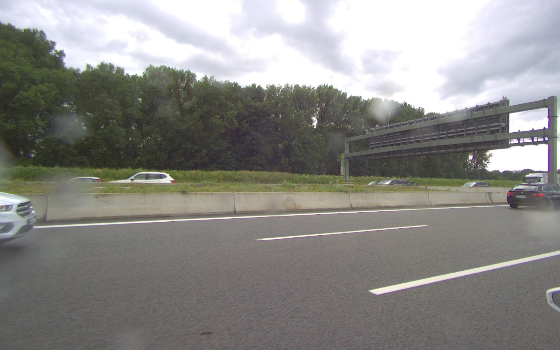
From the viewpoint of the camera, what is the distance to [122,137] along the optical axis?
6479cm

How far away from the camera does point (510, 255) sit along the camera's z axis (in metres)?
5.71

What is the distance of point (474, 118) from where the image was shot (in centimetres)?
3629

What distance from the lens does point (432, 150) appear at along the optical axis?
41.4 m

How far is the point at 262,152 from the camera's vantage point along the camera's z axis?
262 ft

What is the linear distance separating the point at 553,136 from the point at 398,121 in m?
20.3

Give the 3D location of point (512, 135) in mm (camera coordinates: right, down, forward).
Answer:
(25498, -4441, 31815)

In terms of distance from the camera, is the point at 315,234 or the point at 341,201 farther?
the point at 341,201

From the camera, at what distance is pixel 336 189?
14.1 meters

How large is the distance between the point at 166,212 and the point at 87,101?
68.4 meters

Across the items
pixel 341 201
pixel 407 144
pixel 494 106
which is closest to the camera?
pixel 341 201

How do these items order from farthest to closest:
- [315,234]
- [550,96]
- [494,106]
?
[494,106] → [550,96] → [315,234]

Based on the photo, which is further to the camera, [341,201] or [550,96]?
[550,96]

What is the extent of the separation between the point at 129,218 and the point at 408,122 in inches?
1700

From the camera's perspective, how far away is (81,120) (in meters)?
62.3

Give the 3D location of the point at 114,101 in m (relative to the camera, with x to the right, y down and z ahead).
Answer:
(-37.81, -16.30, 64.64)

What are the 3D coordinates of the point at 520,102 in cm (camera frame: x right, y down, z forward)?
(2589, -778, 3115)

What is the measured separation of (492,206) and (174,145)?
66690 millimetres

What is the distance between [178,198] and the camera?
10643 millimetres

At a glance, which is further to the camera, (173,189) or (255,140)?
(255,140)

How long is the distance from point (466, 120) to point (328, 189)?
33668mm

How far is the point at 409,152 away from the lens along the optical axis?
147 feet

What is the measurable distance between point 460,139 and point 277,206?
34.0 m
